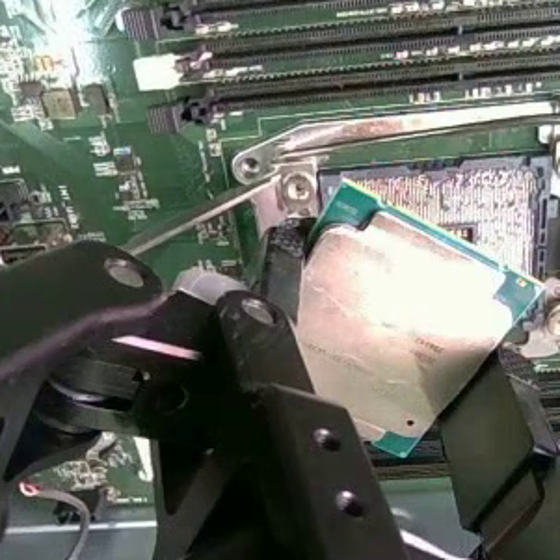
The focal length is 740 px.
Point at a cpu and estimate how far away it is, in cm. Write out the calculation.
Pixel: (400, 300)
Opposite edges: (302, 279), (474, 373)
Span in pixels = sqrt((474 - 302)^2 + (373 - 279)^2) = 196 px
Physical span ≈ 4.2 cm
Distance = focal length * physical span / span in pixels = 740 * 4.2 / 196 = 15.9 cm
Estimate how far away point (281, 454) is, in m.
0.084
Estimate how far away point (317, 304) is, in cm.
14.5
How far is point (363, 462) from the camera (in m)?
0.089
